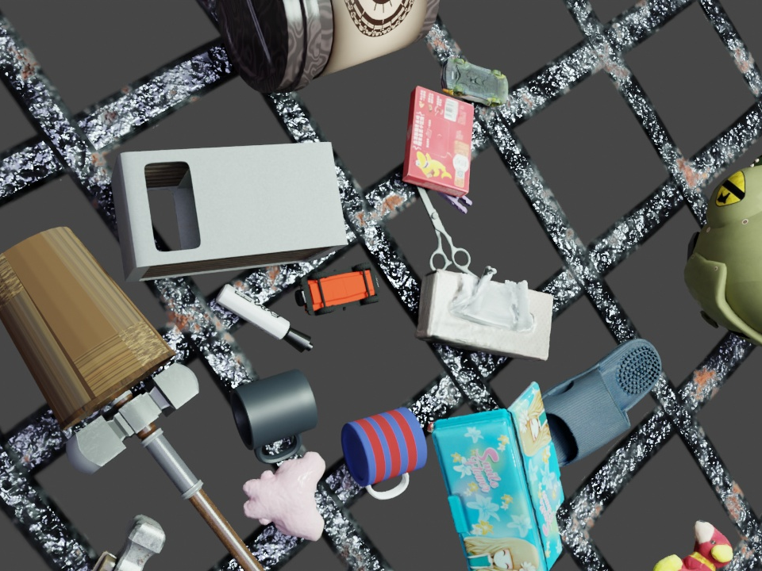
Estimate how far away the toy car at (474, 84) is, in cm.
99.3
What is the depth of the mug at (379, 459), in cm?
86.4
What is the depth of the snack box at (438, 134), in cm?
95.9
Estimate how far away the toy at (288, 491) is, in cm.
81.8
